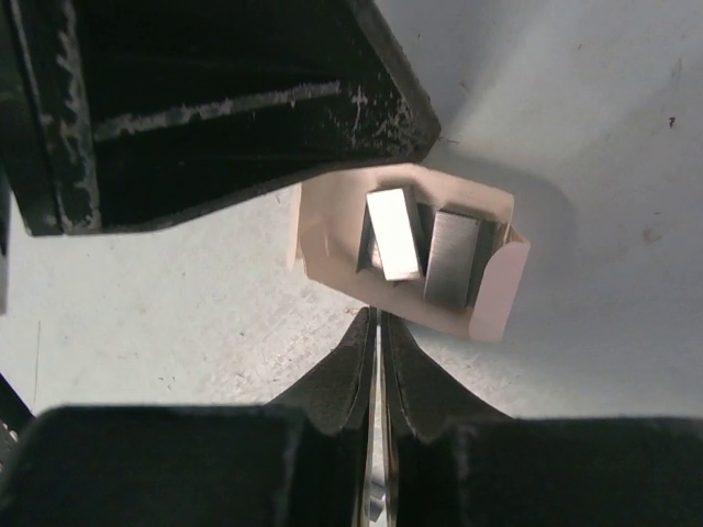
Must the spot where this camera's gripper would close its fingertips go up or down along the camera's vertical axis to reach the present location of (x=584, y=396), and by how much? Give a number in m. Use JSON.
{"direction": "down", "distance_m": 0.021}

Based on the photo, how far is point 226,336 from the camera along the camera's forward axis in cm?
19.2

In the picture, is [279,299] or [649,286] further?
[279,299]

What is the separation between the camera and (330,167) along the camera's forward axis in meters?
0.11

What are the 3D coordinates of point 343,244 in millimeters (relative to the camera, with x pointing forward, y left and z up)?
(146, 2, 6)

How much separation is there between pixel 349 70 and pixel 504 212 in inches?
2.25

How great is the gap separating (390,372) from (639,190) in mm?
73

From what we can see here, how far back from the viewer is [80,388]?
25.9 centimetres

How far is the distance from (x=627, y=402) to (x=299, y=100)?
11.4 centimetres

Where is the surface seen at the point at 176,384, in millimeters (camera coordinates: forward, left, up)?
(217, 78, -54)

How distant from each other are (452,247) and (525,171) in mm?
27

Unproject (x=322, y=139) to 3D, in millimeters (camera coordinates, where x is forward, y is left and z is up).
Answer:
(99, 6, 26)

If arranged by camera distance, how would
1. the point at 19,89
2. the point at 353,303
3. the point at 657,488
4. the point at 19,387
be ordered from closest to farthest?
the point at 657,488
the point at 19,89
the point at 353,303
the point at 19,387

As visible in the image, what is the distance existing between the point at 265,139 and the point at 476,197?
0.06 m

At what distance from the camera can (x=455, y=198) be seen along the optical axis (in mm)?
126

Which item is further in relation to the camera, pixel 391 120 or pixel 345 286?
pixel 345 286

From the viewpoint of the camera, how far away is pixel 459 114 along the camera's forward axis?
0.12 meters

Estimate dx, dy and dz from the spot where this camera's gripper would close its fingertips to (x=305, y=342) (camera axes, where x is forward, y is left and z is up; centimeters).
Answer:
(2.3, 2.5, -1.1)

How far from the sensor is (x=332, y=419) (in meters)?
0.07

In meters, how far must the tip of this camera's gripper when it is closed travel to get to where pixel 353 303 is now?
0.01

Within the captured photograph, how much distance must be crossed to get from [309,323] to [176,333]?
0.232 ft

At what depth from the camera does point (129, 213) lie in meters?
0.08

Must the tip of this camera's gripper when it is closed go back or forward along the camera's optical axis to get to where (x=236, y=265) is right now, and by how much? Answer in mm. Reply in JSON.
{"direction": "forward", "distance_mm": 27}

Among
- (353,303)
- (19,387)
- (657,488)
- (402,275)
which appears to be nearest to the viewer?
(657,488)

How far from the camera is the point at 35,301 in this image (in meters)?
0.25

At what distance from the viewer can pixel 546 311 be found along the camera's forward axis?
12.7 cm

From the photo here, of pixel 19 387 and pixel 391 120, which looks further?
pixel 19 387
